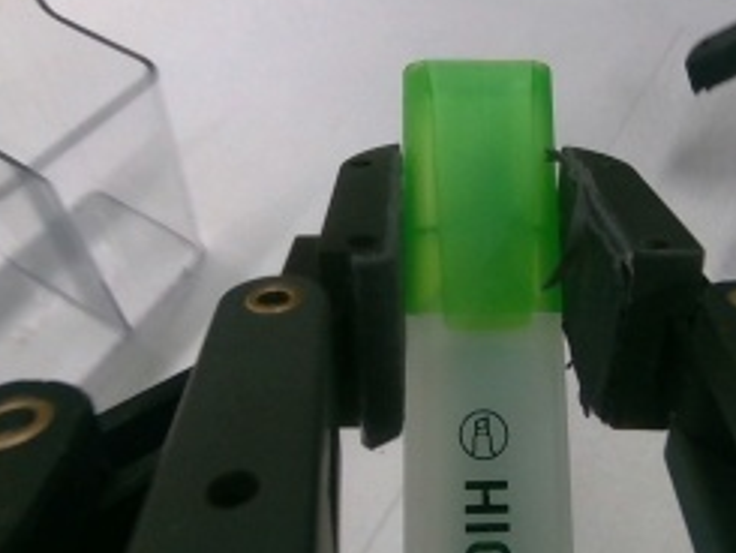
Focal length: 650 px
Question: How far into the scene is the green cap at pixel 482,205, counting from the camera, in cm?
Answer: Maybe 9.0 cm.

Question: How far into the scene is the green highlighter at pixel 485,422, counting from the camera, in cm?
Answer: Maybe 9.1 cm.

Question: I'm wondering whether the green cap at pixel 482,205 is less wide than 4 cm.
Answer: Yep.

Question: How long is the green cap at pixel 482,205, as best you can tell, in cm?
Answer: Somewhere around 3.8 cm.

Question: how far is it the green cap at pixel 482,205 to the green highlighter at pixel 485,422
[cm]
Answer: Looks like 3.0 cm.

